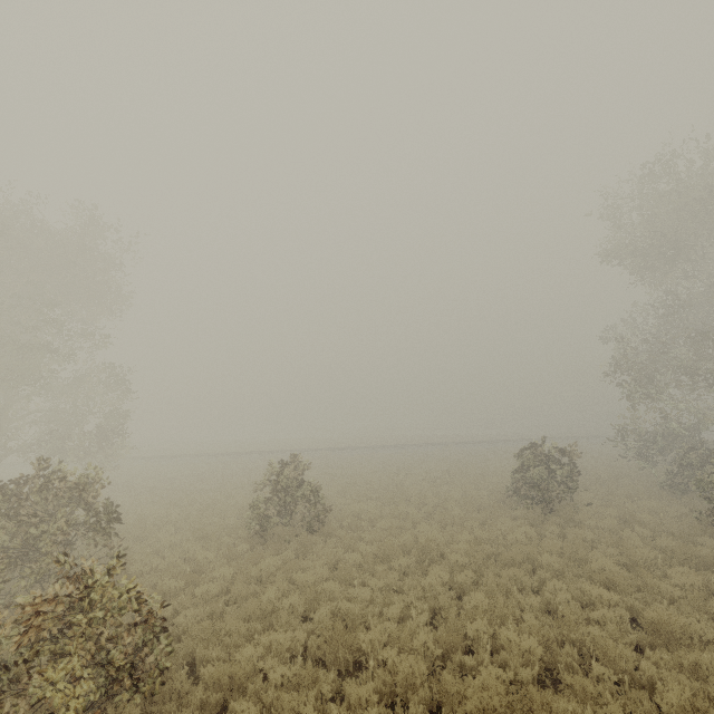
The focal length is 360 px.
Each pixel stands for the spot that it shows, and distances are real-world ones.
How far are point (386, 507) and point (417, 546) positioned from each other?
4525 mm

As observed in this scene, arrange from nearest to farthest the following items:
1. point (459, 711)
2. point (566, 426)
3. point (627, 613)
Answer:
point (459, 711)
point (627, 613)
point (566, 426)

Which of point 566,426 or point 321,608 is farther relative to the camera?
point 566,426

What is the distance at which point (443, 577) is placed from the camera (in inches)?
363

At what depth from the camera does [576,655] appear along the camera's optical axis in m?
6.62

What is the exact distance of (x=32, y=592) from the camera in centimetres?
493

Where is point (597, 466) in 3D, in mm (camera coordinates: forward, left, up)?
(26344, -17741, -8109)

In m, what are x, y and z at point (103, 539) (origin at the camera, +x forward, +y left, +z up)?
(9.80, 6.96, -5.01)

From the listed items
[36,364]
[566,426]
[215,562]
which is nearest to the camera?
[215,562]

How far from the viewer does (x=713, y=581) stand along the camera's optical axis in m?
8.74

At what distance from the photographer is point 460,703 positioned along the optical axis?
5.70 meters

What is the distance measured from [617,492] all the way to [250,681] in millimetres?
19349

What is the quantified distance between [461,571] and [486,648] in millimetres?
2885

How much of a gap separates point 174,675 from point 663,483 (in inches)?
857

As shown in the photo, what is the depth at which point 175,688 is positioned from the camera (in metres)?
6.36

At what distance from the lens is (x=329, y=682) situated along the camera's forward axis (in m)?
6.17

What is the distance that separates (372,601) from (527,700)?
4.24 m

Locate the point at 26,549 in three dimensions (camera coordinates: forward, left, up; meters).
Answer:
(8.59, 7.96, -4.63)

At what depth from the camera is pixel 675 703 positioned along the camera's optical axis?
4.77 meters

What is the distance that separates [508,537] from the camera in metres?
11.9

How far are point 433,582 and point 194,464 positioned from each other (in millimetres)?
28517

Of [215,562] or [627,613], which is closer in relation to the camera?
[627,613]

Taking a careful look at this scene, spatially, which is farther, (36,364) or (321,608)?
(36,364)
